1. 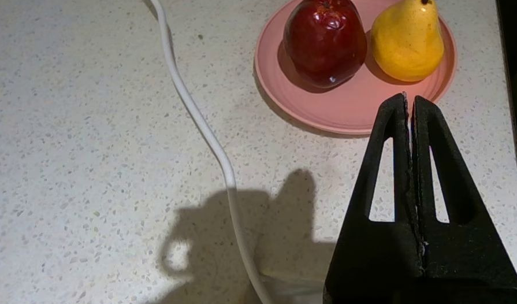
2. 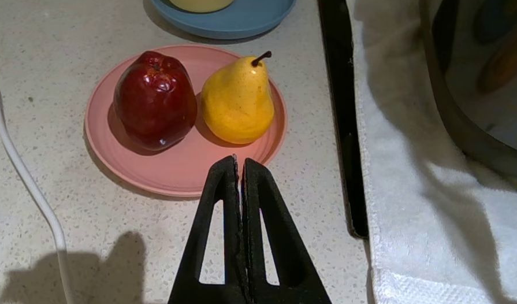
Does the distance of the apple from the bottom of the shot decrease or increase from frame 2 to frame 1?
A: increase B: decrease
A
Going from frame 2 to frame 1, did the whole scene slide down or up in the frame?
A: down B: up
B
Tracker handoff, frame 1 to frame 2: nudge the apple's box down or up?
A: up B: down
B
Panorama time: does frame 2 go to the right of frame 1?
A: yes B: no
A
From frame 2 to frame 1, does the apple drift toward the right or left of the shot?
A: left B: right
B
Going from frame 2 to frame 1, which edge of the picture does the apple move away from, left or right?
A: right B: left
B
